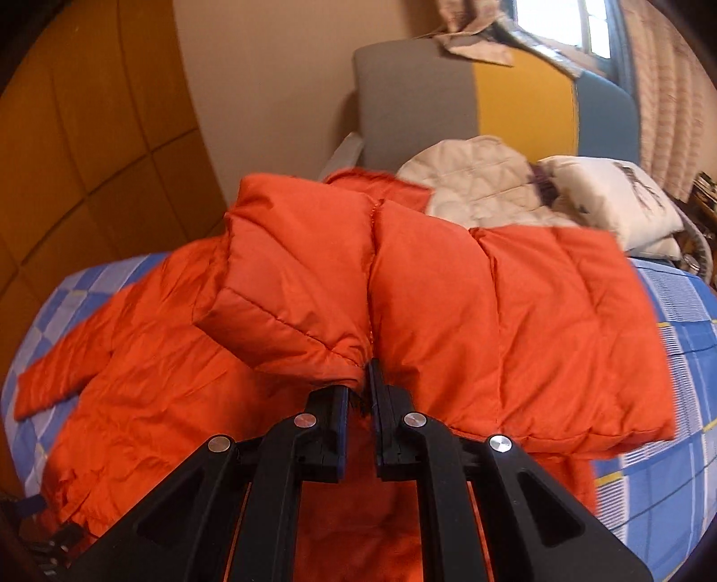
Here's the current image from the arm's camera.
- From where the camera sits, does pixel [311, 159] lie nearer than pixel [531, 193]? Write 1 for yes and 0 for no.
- 0
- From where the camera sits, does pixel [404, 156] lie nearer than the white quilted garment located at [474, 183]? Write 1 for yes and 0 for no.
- 0
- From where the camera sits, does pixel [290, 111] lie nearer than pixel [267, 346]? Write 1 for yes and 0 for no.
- 0
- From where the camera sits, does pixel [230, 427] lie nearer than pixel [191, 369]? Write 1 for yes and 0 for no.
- 1
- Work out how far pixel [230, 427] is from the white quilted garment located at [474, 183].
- 72.0 centimetres
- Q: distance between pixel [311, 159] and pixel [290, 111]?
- 27.0 centimetres
